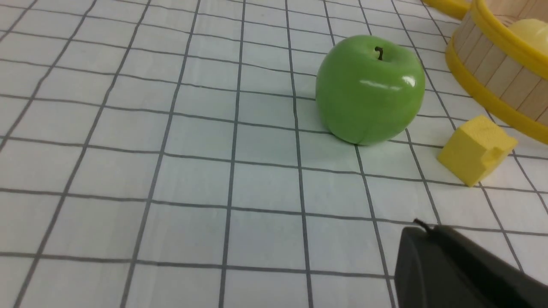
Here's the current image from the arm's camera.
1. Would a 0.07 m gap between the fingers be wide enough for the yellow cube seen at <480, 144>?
yes
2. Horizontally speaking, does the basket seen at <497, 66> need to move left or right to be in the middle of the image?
left
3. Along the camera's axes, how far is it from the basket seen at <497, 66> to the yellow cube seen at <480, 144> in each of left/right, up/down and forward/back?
left: 0.057 m, then down: 0.075 m, then back: 0.079 m
